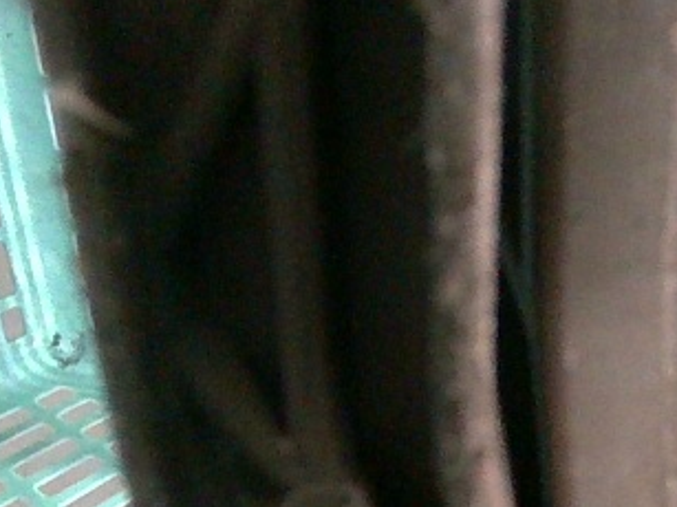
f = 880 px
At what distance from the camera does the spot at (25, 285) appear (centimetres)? 35.1
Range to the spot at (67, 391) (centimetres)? 35.2
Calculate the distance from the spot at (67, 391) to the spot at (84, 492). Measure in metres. 0.065
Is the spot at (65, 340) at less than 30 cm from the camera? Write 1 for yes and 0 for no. 0
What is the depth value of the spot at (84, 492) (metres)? 0.297
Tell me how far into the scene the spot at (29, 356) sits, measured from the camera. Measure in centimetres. 35.7
